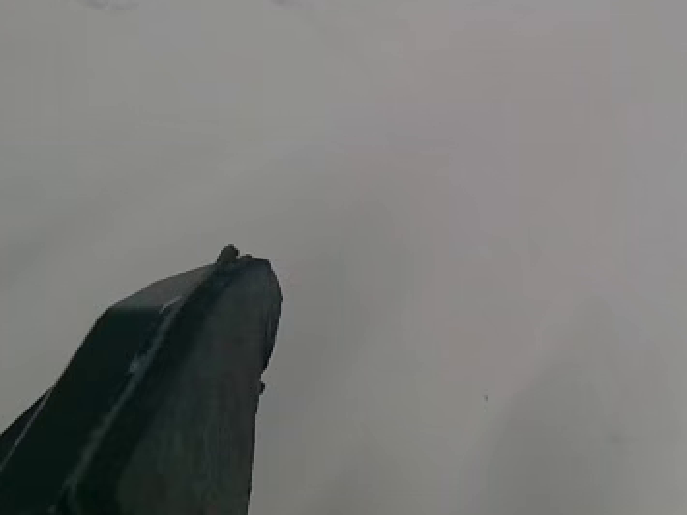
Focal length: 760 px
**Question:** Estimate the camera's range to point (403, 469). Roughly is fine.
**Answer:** Close to 135 millimetres.

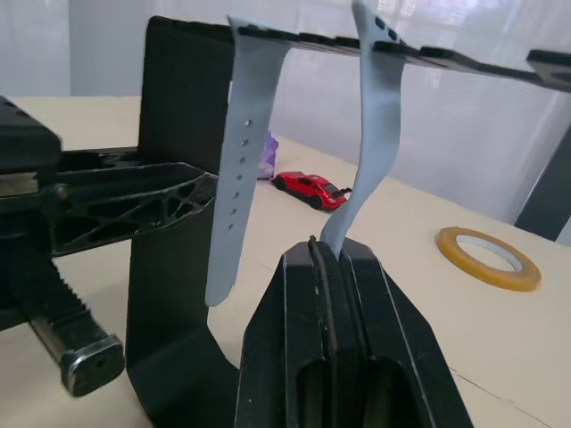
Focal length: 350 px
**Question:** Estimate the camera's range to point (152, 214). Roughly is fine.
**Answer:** Close to 127 millimetres.

